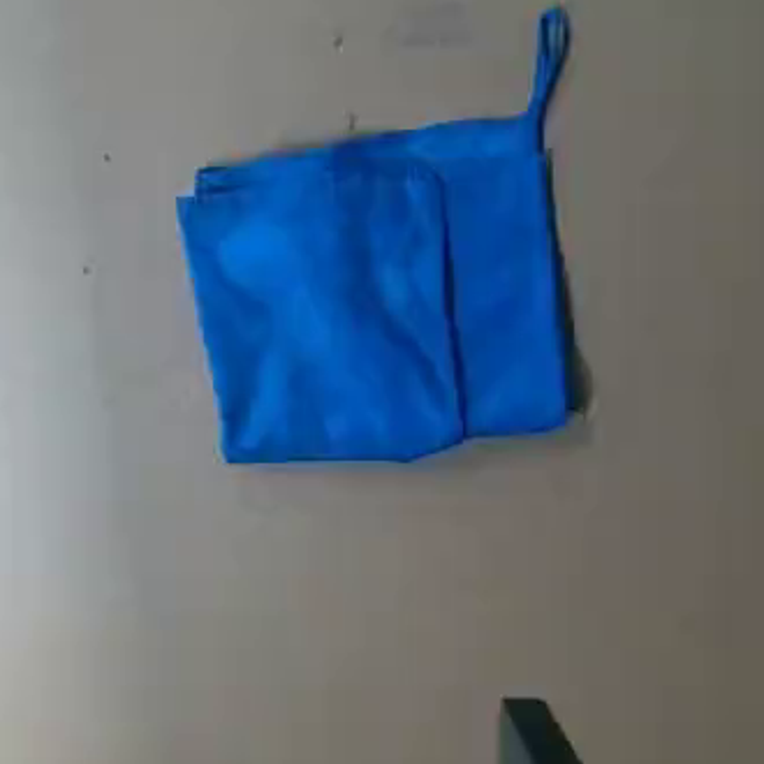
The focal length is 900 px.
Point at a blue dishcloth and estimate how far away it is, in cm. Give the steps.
Position in the image: (378, 290)
Opposite edges: (192, 289), (554, 220)
Apparent size = √((554 − 192)² + (289 − 220)²) = 369 px
Real size ≈ 17.1 cm
Depth = focal length × real size / apparent size = 900 × 17.1 / 369 = 41.7 cm
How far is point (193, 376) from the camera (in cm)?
45.1
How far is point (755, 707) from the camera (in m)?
0.449
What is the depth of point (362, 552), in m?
0.461
